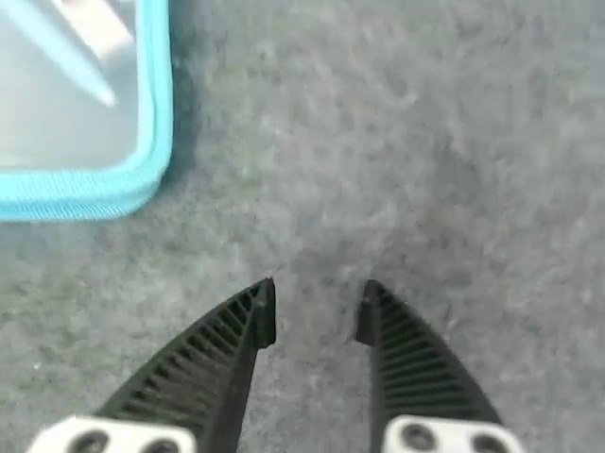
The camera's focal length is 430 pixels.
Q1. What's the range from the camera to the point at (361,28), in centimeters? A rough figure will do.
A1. 20 cm

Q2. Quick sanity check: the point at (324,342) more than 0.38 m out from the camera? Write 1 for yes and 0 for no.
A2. 0

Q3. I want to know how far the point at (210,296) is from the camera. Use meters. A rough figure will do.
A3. 0.17 m

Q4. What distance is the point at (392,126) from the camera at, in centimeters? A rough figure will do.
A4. 19 cm

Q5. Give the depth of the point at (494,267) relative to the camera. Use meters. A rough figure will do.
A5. 0.19 m

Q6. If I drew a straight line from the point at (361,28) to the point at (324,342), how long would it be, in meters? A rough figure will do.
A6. 0.14 m

